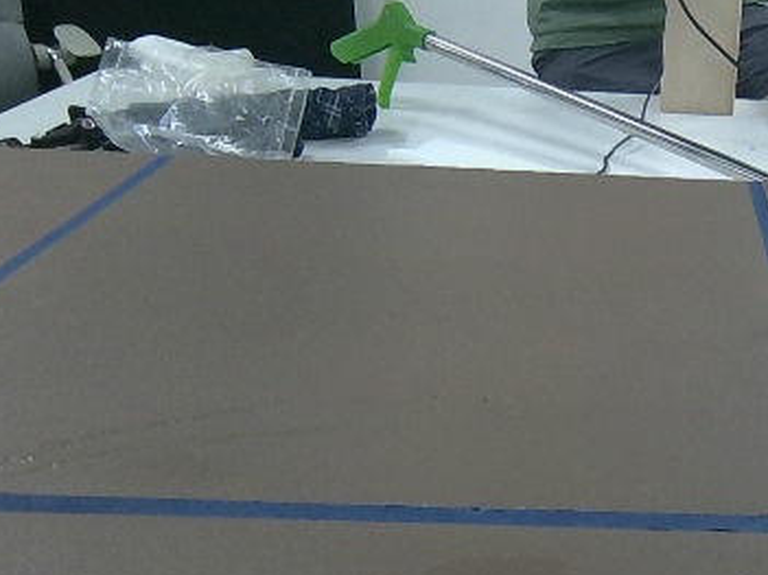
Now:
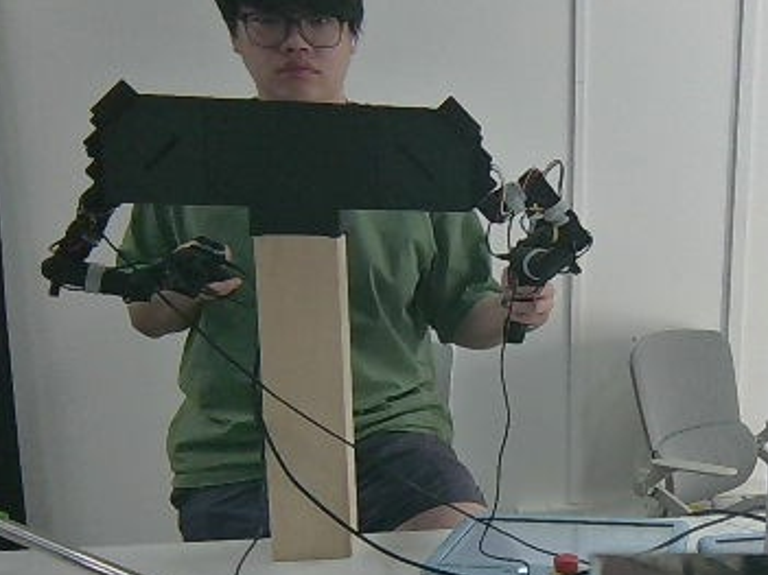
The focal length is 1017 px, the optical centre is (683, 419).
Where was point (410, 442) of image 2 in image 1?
[767, 16]
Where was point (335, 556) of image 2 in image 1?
[719, 112]
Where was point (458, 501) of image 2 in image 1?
out of view
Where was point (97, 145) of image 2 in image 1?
out of view
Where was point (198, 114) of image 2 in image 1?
out of view
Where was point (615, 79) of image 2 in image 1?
out of view
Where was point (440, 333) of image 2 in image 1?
out of view
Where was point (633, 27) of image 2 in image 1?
out of view
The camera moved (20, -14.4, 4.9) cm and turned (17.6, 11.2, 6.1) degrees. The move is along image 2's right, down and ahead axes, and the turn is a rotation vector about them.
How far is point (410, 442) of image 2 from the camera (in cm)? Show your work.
In image 1: (767, 16)
Lens distortion: small
Without the rotation = (767, 16) rotated by (-17.6, -11.2, -6.1) degrees = (543, 351)
Parallax in x = 543 - 410 = 133 px
Pixels from centre = 543 - 683 = -140 px
Depth = (focal length * move right - pixels from centre * move ahead) / parallax = (1017 * 20 - (-140) * 4.9) / 133 = (20340 - (-686)) / 133 = 21026 / 133 = 158.1 cm
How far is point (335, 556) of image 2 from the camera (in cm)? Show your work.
In image 1: (719, 112)
Lens distortion: small
Without the rotation = (719, 112) rotated by (-17.6, -11.2, -6.1) degrees = (505, 440)
Parallax in x = 505 - 335 = 170 px
Pixels from centre = 505 - 683 = -178 px
Depth = (focal length * move right - pixels from centre * move ahead) / parallax = (1017 * 20 - (-178) * 4.9) / 170 = (20340 - (-872.2)) / 170 = 21212.2 / 170 = 124.8 cm
